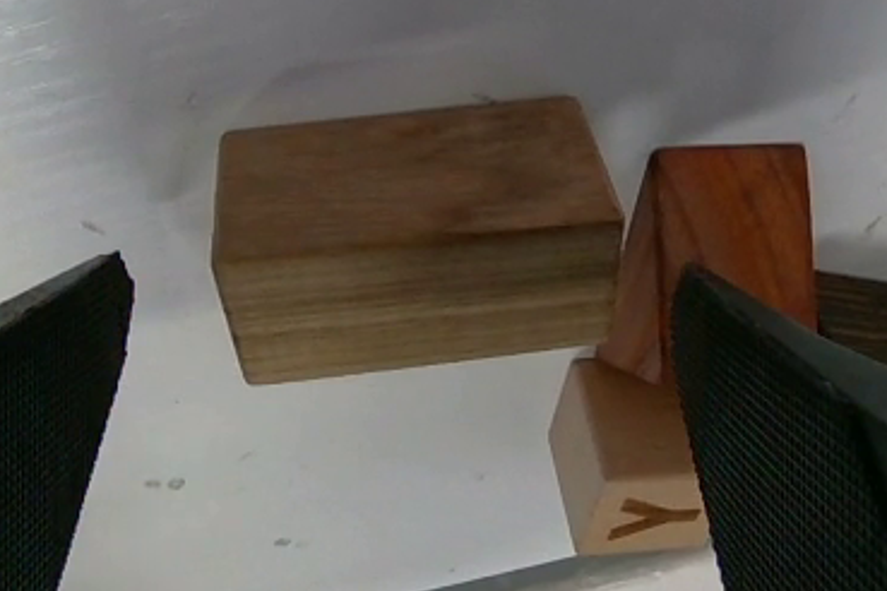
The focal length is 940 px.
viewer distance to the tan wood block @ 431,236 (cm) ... 13.4
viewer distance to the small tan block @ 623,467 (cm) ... 18.5
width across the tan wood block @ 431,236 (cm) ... 4.0
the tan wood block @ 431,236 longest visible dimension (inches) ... 2.3
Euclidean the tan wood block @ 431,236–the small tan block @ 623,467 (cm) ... 8.0
